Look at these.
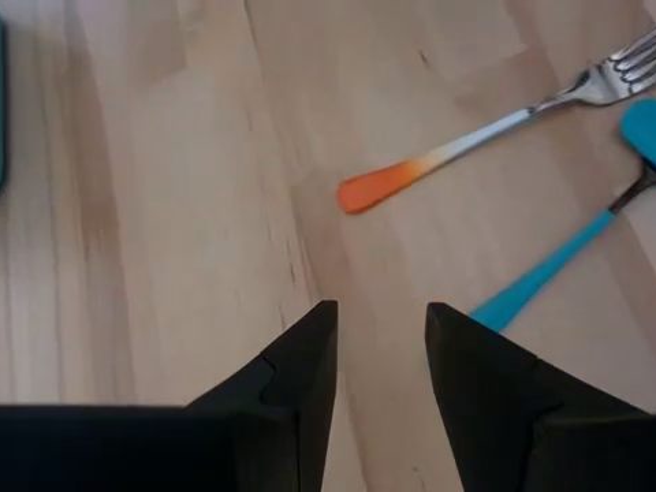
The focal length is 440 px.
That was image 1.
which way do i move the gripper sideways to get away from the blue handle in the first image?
left
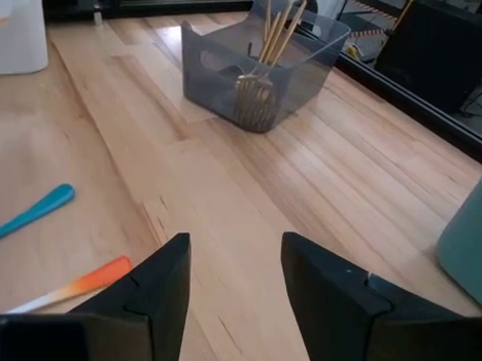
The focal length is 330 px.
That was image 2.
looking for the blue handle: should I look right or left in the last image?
left
